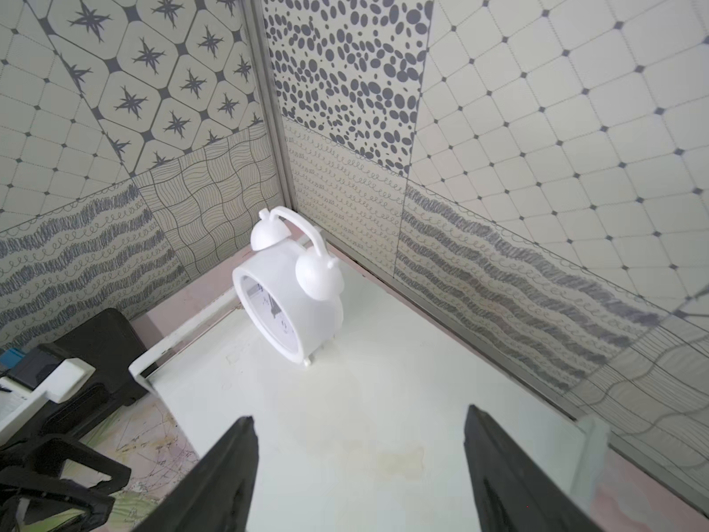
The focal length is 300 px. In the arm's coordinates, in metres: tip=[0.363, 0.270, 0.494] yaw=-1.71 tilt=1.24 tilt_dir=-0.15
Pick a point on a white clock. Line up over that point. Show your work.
White clock: pixel (287, 283)
Spot straight below the gripper: (352, 504)
Gap right in the image ≈ -0.048 m
Gap up in the image ≈ 0.099 m
Image right, in the arm's axes = (cos(yaw), sin(yaw)) = (cos(-1.71), sin(-1.71)) = (-0.139, -0.990)
Image up, in the arm's axes = (-sin(yaw), cos(yaw)) = (0.990, -0.139)
Move = gap right × image right + gap up × image up = -0.048 × (-0.139, -0.990) + 0.099 × (0.990, -0.139) = (0.105, 0.034) m
New position = tip + move = (0.363, 0.270) + (0.105, 0.034) = (0.468, 0.304) m
Length of the move = √(0.105² + 0.034²) = 0.110 m
Lined up to begin with (within 0.02 m)? 0.110 ≥ 0.02, so no
